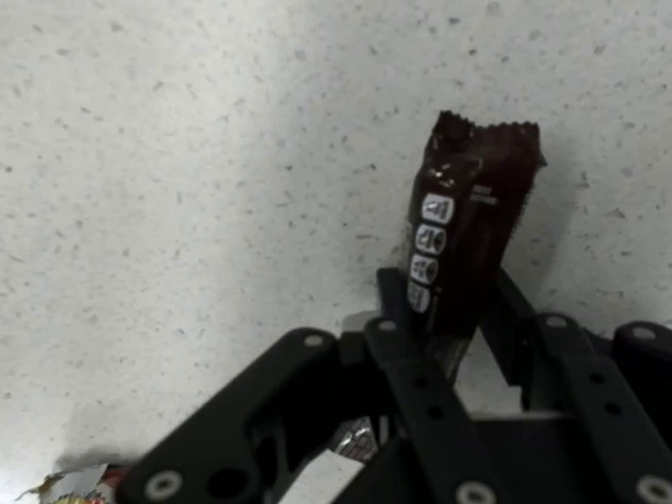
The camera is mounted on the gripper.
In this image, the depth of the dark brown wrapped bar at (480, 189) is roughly 122 millimeters.
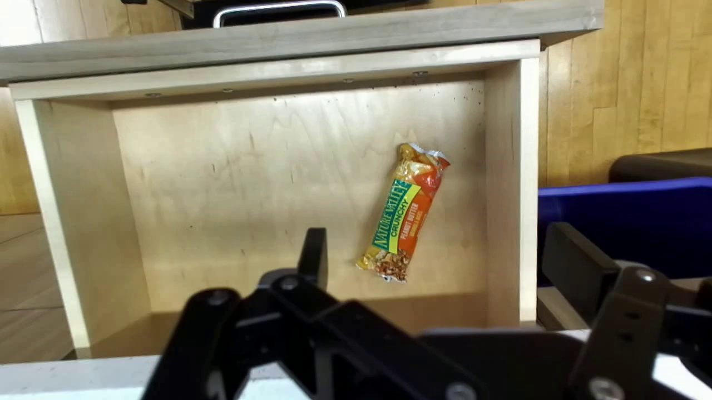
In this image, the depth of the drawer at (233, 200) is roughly 392 millimeters.
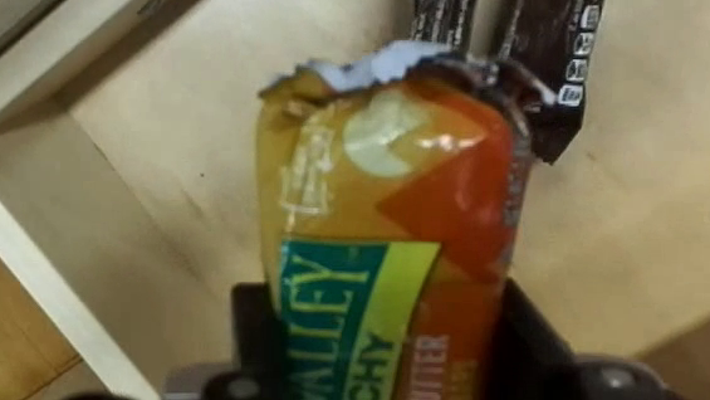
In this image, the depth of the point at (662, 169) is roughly 350 millimeters.
